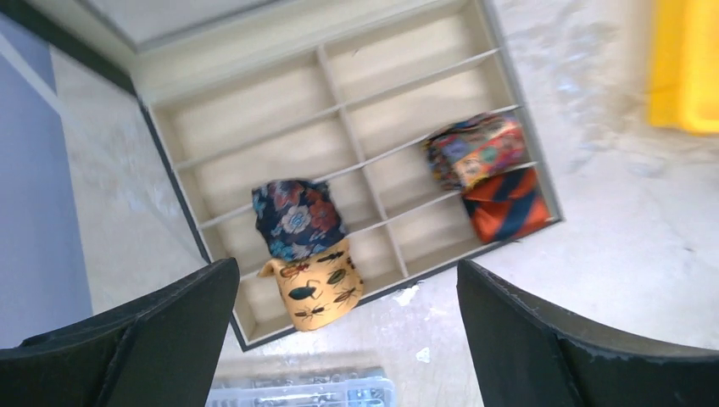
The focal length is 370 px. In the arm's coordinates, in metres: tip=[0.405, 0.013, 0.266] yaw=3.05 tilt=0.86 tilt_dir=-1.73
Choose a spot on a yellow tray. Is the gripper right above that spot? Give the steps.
Yellow tray: at (685, 58)
Spot straight below the gripper: (339, 236)
Offset right in the picture ≈ 0.343 m
Offset up in the picture ≈ 0.176 m
Picture right, in the arm's axes = (cos(yaw), sin(yaw)) = (cos(3.05), sin(3.05)) = (-0.996, 0.091)
Picture up, in the arm's axes = (-sin(yaw), cos(yaw)) = (-0.091, -0.996)
Move = offset right × picture right + offset up × picture up = 0.343 × (-0.996, 0.091) + 0.176 × (-0.091, -0.996) = (-0.358, -0.144) m
New position = tip + move = (0.405, 0.013) + (-0.358, -0.144) = (0.047, -0.131) m
Length of the move = √((-0.358)² + (-0.144)²) = 0.386 m
Lined up (within 0.02 m)? 0.386 ≥ 0.02, so no
